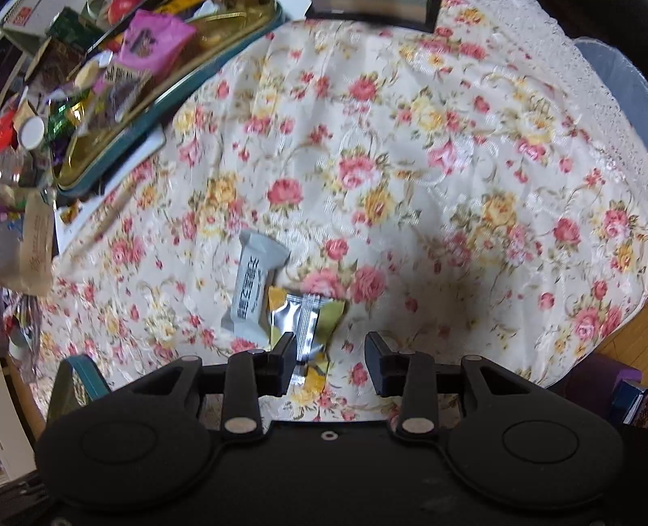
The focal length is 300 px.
Okay, point 75,264 versus point 411,146: which one's closer to the camera?
=> point 411,146
How far apart are the silver-yellow snack near 306,324 and the grey packet near 253,283 in real space, point to point?
=> about 4.6 cm
So how far away from us is the grey packet near 253,283 in this picture?
=> about 20.3 cm
Does the camera see point 149,238 at a greater distance than the silver-yellow snack near 306,324? Answer yes or no.
=> yes
Range to point 562,174?
=> about 17.3 cm
